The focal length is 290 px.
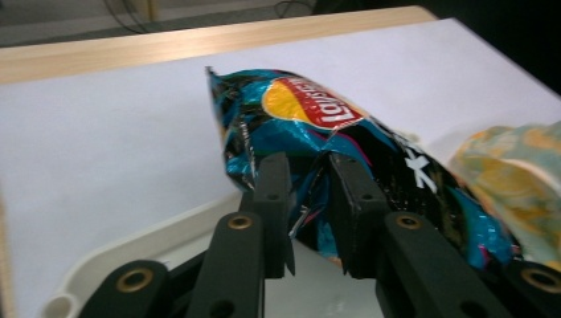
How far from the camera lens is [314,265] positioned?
0.780 feet

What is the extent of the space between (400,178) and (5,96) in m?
0.330

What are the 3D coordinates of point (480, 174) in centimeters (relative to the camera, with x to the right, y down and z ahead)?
(21.3, 1.6, 30.3)

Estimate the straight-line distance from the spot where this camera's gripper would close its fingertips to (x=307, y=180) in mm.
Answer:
2

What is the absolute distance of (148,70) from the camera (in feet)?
1.024

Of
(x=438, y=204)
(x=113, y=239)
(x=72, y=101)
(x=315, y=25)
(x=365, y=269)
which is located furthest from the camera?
(x=315, y=25)

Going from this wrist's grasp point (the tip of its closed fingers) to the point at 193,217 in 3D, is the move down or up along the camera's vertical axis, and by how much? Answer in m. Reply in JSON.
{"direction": "down", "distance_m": 0.036}

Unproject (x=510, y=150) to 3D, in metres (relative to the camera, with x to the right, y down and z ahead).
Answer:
(0.228, -0.009, 0.283)

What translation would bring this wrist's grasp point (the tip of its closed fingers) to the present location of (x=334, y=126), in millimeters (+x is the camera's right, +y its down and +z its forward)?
(14, -22, 15)

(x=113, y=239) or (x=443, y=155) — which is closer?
(x=113, y=239)

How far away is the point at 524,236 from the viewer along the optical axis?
26.4cm

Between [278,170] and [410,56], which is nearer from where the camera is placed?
[278,170]

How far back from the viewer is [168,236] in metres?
0.210

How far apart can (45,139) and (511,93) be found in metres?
0.659

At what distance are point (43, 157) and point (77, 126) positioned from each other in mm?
37

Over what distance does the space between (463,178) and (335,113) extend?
25.6cm

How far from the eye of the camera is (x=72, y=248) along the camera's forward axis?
203 millimetres

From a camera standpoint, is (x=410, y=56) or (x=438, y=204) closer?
(x=438, y=204)

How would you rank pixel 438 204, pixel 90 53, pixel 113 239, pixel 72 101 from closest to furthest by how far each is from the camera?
1. pixel 438 204
2. pixel 113 239
3. pixel 72 101
4. pixel 90 53

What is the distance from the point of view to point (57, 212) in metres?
0.213

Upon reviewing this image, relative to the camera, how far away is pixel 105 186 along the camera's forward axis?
23.3 centimetres

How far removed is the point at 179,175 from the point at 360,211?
0.698ft

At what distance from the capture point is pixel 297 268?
0.233m

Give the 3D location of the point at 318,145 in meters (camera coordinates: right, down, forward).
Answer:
(0.015, -0.006, 0.115)

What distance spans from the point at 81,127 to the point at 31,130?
0.036 meters

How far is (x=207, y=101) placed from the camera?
0.309m

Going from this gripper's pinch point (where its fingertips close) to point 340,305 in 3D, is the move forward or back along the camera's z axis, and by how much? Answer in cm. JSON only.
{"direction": "forward", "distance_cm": 11.2}
